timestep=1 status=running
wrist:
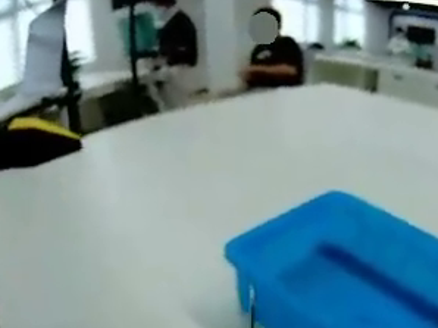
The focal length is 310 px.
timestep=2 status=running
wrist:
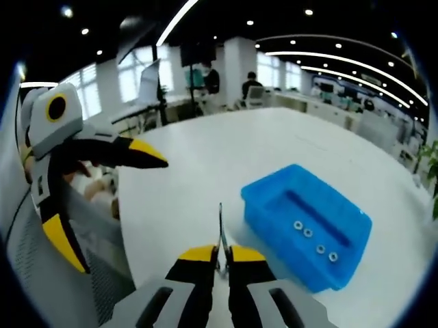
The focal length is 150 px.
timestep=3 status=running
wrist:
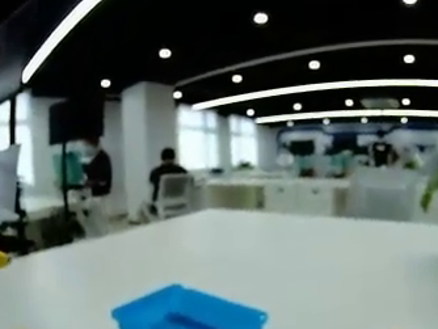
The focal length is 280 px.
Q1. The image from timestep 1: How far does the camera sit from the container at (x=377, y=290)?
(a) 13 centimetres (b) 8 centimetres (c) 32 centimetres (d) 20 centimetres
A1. (d) 20 centimetres

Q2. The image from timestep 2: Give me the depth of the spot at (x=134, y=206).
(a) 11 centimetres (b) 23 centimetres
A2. (b) 23 centimetres

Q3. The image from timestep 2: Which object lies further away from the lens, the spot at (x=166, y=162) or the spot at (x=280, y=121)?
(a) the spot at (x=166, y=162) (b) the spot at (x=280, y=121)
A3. (b) the spot at (x=280, y=121)

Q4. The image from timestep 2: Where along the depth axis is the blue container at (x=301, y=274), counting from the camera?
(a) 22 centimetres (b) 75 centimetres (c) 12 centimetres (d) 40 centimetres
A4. (c) 12 centimetres

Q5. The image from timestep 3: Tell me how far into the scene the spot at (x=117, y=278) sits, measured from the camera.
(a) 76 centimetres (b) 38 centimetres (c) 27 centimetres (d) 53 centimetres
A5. (d) 53 centimetres

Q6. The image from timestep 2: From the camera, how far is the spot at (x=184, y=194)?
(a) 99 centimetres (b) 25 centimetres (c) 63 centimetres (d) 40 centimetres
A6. (b) 25 centimetres

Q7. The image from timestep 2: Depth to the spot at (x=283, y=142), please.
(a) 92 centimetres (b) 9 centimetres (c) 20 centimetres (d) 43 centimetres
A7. (d) 43 centimetres

